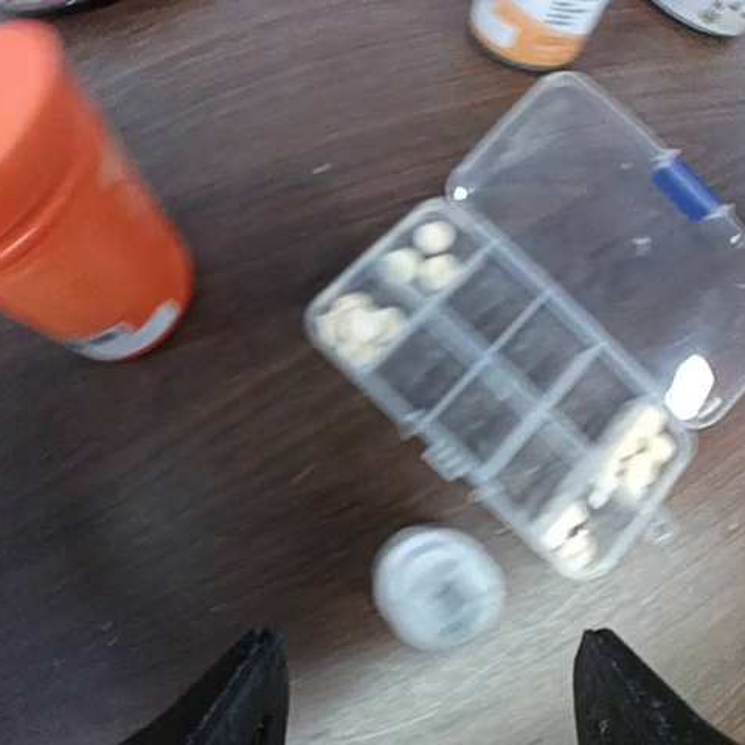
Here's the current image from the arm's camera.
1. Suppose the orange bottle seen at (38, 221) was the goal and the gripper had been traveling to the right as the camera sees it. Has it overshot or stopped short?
overshot
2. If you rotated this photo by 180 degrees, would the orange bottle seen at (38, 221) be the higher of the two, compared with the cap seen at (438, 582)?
no
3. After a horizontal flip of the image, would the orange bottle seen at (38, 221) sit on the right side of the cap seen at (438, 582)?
yes
